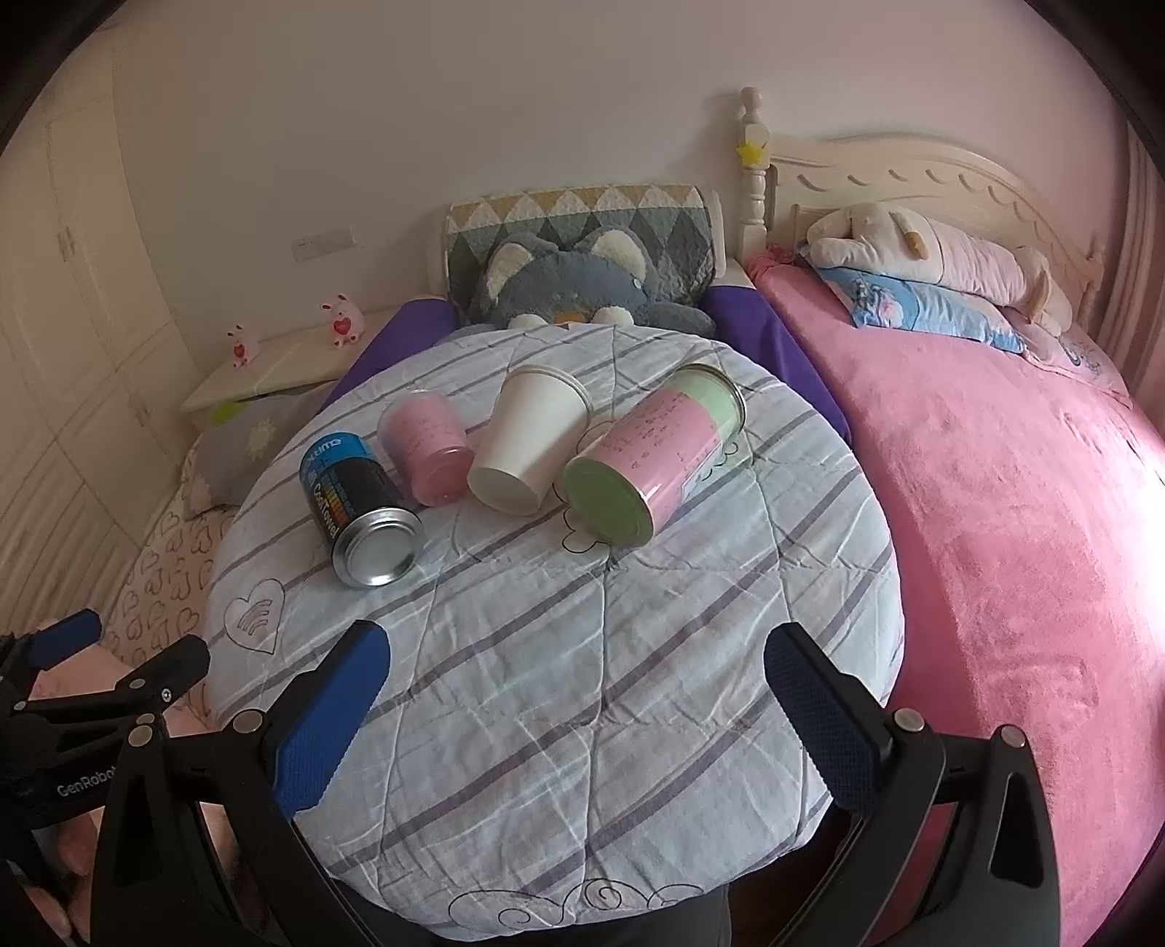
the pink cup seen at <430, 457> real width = 5.7 centimeters
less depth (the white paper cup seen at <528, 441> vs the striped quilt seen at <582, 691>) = the striped quilt
